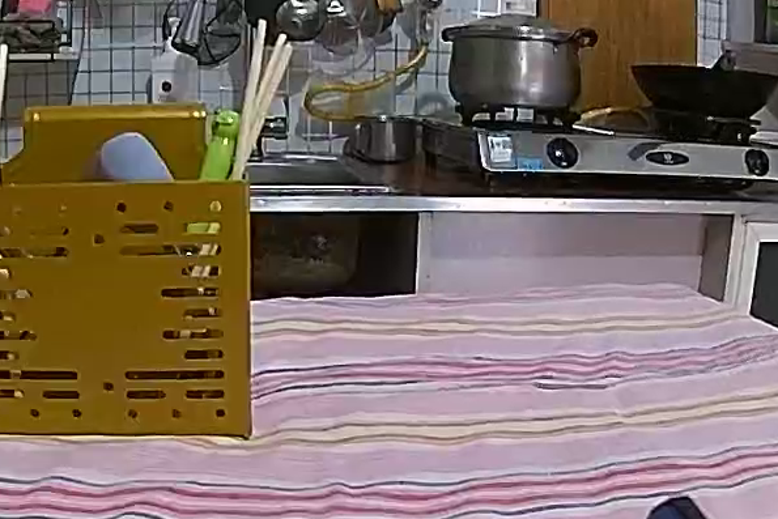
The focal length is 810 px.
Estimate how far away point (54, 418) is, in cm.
39.5
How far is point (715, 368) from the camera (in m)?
0.458
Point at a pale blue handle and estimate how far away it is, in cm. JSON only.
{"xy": [134, 160], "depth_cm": 38.1}
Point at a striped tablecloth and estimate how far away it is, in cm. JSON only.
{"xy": [434, 458], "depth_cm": 36.9}
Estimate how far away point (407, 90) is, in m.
1.692
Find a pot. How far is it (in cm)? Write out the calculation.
Pixel: (519, 62)
Opposite edges: (447, 67), (581, 71)
Span in the image = √((581 - 447)² + (71 - 67)²) = 134 px
True span ≈ 24.1 cm
Depth = focal length × true span / span in the image = 810 × 24.1 / 134 = 145.7 cm
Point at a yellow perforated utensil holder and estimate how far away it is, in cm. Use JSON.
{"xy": [103, 307], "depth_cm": 38.6}
